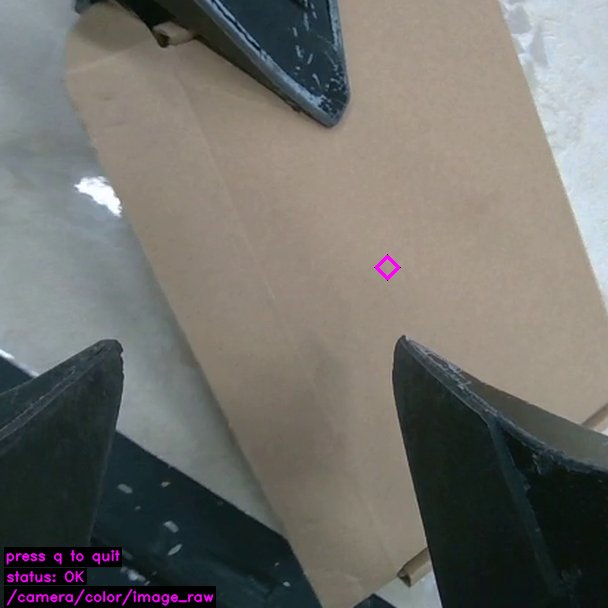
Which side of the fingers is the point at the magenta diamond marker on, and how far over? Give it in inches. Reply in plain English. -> The off-center distance of the point at the magenta diamond marker from the gripper centerline is 1.8 inches right.
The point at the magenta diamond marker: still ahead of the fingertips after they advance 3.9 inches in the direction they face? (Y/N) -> N
